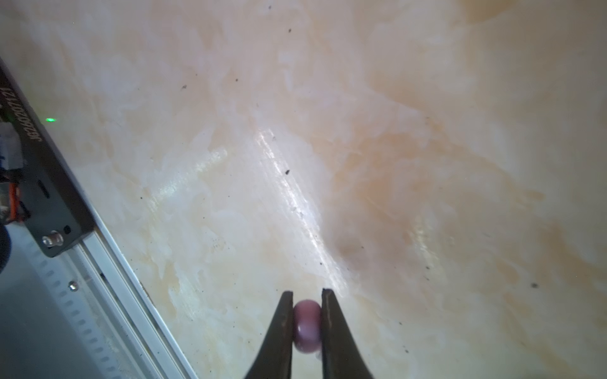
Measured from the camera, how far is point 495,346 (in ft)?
0.36

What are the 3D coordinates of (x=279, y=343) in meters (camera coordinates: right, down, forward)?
(-0.008, 0.047, 0.067)

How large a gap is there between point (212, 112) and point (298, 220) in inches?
3.04

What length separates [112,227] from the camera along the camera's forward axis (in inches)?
6.69

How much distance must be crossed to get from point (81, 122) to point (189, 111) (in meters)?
0.10

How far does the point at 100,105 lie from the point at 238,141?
0.11 m

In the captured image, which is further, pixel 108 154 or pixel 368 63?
pixel 108 154

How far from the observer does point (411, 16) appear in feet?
0.29

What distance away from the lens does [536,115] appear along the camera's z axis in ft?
0.28

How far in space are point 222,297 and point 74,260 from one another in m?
0.15

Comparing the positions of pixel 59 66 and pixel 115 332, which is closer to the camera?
pixel 59 66

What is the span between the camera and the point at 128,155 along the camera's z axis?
0.15 m

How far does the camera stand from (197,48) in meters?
0.12

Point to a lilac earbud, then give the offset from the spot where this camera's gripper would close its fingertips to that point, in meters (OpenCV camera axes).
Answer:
[307,325], offset (0.000, -0.001, -0.016)

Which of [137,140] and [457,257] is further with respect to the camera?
[137,140]

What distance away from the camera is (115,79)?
0.14 metres

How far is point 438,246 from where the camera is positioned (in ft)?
0.35

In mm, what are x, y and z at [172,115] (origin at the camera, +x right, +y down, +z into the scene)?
(-82, -39, 132)
